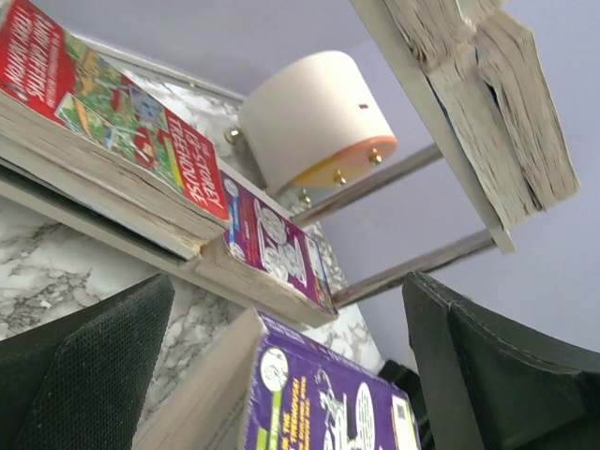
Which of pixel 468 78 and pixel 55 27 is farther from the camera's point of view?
pixel 55 27

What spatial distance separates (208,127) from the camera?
0.703m

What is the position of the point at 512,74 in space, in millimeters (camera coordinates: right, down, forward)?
(139, -98, 263)

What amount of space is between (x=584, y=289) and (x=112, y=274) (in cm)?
81.1

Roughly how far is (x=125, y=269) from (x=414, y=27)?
361mm

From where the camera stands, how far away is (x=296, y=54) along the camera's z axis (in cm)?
83.6

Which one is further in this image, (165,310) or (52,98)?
(52,98)

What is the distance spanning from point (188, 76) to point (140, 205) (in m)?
0.474

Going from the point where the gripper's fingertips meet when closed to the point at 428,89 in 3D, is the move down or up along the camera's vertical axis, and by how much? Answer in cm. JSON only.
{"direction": "up", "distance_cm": 11.1}

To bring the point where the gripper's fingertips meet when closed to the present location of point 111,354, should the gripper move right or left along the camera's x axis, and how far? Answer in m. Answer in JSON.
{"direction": "left", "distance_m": 0.042}

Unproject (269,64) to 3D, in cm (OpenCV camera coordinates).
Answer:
(-6.2, -32.5, 82.6)

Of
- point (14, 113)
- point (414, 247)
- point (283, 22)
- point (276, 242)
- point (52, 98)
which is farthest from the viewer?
point (414, 247)

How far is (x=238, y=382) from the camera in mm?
230

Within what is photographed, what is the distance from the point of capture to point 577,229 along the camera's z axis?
75.3 centimetres

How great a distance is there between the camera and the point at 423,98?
0.905 ft

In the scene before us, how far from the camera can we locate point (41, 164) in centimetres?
27.9

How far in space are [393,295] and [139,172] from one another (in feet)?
2.362

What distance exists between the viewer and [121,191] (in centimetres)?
30.2

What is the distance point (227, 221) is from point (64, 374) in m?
0.271

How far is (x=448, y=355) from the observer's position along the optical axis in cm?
10.3

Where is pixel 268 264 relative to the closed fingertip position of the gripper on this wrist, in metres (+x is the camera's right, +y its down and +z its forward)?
(-0.029, 0.023, 0.293)

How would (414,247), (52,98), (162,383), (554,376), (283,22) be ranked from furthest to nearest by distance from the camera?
(414,247)
(283,22)
(162,383)
(52,98)
(554,376)

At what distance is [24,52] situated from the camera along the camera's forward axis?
0.269 metres

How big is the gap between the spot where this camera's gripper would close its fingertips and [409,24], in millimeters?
168

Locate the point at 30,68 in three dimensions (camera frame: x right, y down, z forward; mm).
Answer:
(-173, -100, 263)

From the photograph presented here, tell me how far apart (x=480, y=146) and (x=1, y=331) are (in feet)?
1.308

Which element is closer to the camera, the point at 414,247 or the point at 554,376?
the point at 554,376
